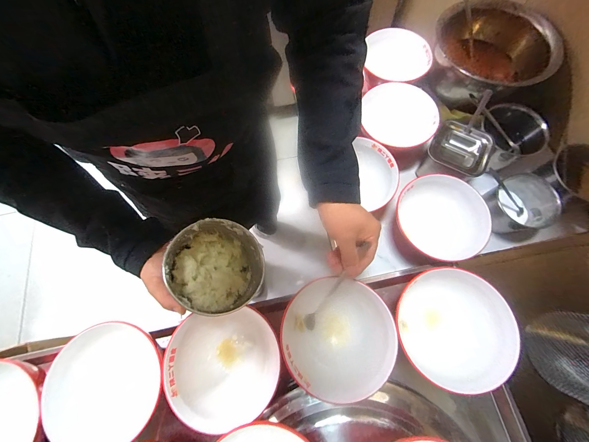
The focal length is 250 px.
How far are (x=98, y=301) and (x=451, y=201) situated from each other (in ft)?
6.335

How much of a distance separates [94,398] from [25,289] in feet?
4.309

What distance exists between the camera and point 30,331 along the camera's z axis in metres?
1.186

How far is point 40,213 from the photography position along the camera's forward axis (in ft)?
1.049

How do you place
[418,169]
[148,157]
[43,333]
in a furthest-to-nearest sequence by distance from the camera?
[43,333], [418,169], [148,157]

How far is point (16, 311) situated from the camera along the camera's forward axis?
1167 millimetres

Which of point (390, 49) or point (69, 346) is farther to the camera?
point (390, 49)

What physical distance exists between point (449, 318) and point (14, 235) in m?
1.971

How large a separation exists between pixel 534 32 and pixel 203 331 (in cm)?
94.6

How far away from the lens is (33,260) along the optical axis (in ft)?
4.309

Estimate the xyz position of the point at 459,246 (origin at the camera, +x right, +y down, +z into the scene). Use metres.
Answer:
(0.324, 0.050, 0.491)

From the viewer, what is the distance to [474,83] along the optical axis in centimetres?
56.6

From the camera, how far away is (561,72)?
0.578 m

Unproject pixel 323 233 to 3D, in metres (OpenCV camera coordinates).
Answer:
(0.152, 0.064, 1.297)

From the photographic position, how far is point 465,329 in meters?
0.397

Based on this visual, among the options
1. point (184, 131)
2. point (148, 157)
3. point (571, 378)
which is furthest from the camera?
point (571, 378)

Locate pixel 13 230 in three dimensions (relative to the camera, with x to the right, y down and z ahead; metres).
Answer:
(-1.503, 0.048, 1.340)

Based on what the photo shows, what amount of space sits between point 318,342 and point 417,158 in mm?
488

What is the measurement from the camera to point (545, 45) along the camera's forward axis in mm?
555

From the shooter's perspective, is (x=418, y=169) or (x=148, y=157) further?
(x=418, y=169)

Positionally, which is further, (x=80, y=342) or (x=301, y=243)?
(x=301, y=243)

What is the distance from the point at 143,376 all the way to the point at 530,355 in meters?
0.691

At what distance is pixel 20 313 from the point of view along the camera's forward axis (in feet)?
3.863
